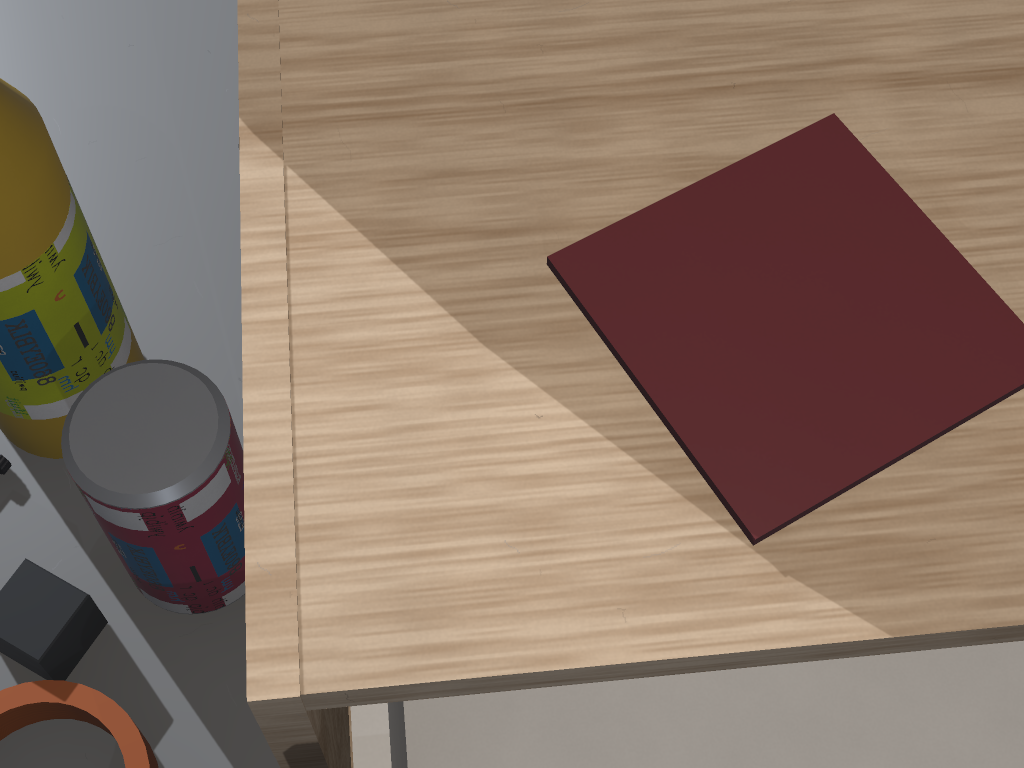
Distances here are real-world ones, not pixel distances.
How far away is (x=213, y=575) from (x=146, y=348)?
6.02 inches

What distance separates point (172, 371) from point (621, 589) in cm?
33.5

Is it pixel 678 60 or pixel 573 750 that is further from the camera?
pixel 573 750

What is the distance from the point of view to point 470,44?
14.61 inches

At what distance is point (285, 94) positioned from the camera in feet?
1.191

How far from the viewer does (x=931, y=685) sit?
1.330ft

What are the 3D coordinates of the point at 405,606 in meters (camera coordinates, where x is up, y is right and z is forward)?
(-0.045, -0.021, 0.298)

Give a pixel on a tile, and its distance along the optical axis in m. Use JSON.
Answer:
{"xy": [795, 323], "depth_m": 0.327}

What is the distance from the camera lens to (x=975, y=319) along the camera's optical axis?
328 mm

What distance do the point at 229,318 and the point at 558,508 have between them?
1.538 ft

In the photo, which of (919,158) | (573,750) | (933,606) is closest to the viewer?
(933,606)

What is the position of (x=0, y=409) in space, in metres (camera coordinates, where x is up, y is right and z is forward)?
(-0.012, -0.232, 0.673)

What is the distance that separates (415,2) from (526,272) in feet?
0.285

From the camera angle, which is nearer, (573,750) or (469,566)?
(469,566)

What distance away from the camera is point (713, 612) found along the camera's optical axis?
0.976 ft

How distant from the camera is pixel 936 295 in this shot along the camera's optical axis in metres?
0.331

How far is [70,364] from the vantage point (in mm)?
647

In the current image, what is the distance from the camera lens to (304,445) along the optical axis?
316mm
